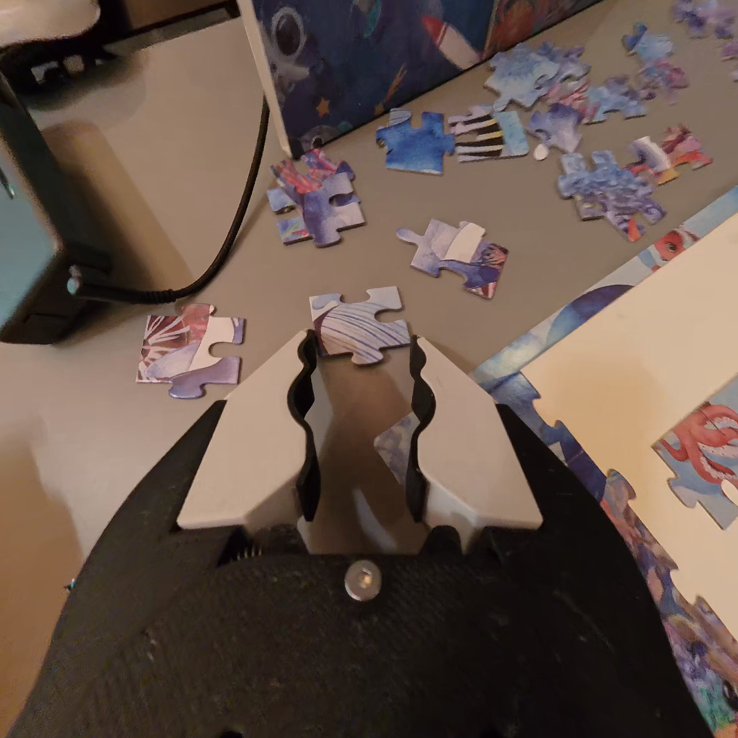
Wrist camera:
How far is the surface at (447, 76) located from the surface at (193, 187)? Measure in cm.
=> 17.5 cm
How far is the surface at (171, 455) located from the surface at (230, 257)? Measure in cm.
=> 12.3 cm
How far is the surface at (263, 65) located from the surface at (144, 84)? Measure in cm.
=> 10.3 cm
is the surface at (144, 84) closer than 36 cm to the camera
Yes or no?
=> yes
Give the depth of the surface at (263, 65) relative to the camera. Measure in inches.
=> 5.6 in
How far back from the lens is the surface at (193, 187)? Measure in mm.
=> 174 mm
